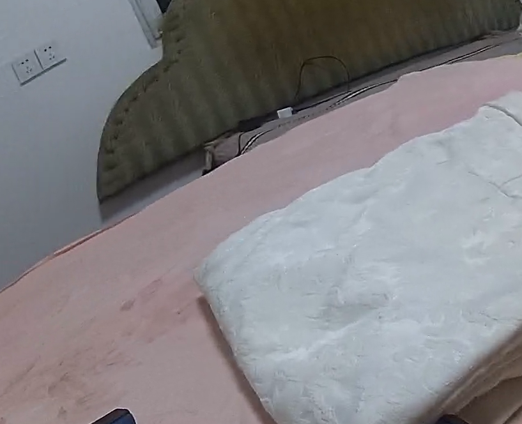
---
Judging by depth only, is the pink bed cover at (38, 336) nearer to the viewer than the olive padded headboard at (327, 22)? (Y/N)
Y
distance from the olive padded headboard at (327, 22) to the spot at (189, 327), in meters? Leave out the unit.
1.46
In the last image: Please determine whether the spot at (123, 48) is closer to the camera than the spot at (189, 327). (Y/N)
N
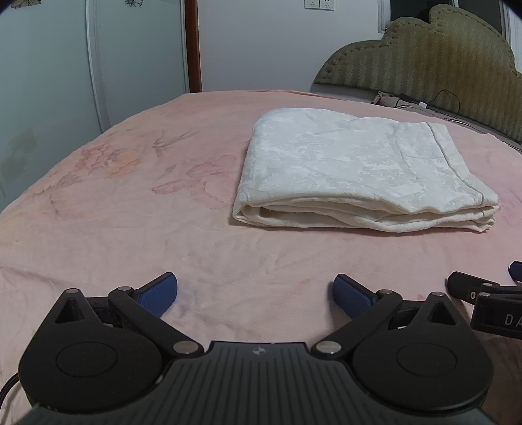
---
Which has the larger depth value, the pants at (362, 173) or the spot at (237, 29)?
spot at (237, 29)
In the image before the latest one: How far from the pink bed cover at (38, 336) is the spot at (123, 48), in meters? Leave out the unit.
1.25
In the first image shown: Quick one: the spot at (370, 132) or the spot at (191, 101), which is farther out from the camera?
spot at (191, 101)
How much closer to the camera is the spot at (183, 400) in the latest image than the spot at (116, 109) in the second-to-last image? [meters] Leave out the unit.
1.38
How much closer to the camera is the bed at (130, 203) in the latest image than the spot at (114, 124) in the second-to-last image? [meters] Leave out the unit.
1.21
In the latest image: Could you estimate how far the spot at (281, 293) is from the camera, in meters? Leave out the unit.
0.15
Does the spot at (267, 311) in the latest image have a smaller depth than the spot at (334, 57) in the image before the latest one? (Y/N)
Y
